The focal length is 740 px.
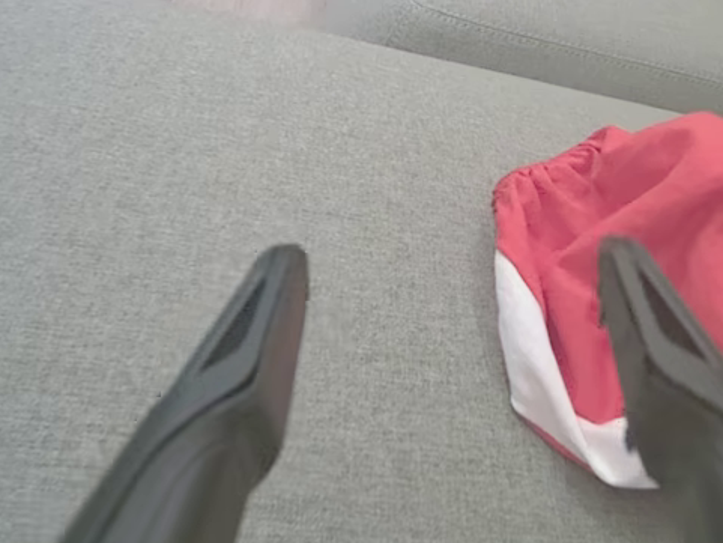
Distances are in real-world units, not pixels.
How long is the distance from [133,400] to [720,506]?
176 mm

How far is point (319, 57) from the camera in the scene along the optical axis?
0.408 metres

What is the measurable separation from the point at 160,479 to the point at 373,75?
0.356 metres

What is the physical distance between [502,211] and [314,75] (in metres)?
0.159

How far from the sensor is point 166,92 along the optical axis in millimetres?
339

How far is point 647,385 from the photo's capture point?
82 millimetres

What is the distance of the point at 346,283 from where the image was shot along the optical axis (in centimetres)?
26.3

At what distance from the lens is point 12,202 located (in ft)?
0.867

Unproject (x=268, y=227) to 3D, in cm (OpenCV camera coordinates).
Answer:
(-3.4, -1.7, 27.7)

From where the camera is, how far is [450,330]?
25.6 cm

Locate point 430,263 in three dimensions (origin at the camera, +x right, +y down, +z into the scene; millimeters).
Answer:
(27, -3, 279)

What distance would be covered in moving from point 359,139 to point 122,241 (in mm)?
121

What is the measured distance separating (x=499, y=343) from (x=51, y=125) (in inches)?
7.67

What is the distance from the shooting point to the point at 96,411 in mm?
212

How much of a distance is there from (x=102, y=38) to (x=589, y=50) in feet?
1.441

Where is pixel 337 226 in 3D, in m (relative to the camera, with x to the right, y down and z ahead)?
(-0.009, -0.018, 0.286)

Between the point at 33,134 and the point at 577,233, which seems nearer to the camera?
the point at 577,233

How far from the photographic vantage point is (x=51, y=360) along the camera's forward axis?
220 mm

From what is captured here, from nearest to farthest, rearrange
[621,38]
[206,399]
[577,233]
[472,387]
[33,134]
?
[206,399] → [472,387] → [577,233] → [33,134] → [621,38]

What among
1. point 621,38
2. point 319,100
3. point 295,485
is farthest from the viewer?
point 621,38

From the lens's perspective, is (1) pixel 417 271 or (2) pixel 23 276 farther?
(1) pixel 417 271

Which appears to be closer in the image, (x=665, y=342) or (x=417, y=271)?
(x=665, y=342)

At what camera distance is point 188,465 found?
76 mm
